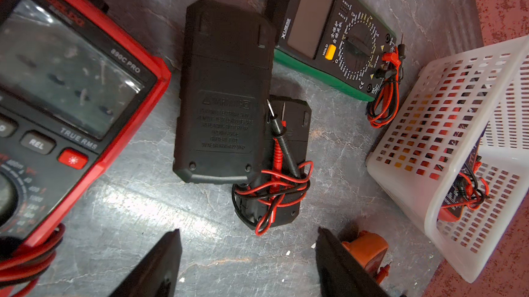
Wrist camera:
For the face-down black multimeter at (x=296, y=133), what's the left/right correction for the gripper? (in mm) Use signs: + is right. 47
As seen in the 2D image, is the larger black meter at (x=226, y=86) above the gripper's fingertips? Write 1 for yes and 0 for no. 1
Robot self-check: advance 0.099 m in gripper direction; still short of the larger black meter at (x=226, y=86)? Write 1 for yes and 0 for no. 0
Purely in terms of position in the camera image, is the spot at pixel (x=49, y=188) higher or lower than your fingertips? higher
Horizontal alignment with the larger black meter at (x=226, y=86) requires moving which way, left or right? left
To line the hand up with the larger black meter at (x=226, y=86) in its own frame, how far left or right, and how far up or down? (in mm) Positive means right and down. [-15, -46]
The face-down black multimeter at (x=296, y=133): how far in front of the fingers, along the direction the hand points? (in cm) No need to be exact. 11
